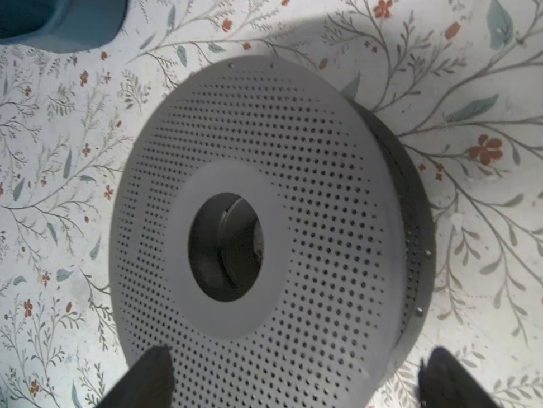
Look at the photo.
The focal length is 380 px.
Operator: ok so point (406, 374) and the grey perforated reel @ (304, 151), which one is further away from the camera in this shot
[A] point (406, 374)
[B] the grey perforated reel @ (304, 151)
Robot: [A]
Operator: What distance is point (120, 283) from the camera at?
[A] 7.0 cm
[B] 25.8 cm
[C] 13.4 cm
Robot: [B]
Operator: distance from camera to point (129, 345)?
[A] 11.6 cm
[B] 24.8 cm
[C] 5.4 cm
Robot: [B]
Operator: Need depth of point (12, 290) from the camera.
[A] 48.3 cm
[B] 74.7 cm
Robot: [A]
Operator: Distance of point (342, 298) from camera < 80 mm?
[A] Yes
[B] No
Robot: [B]
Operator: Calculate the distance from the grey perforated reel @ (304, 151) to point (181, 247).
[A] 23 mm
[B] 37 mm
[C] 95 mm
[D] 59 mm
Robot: [C]
